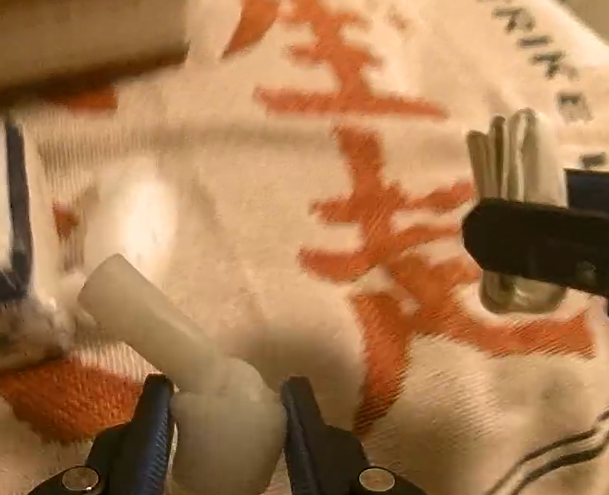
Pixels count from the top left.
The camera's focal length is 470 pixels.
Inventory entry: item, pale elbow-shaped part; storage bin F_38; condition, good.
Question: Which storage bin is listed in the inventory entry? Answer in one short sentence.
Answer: The listed storage bin is F_38.

Question: Depth estimate for the point at (322, 116), please. No need to be exact. Answer in a sentence.
Answer: I'd say 27cm.

Question: Is the spot near (206, 377) nearer to the point the photo was taken from than the point at (404, 160)? Write 1 for yes and 0 for no.
Answer: 1

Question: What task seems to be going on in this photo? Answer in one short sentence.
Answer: Grippers are picking up and handling small pale objects over a printed cloth.

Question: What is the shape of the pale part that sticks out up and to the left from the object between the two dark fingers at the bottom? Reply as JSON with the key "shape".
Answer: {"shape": "cylinder"}

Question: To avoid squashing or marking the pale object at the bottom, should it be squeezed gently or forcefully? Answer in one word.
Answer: Gently

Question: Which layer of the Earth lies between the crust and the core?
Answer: The mantle

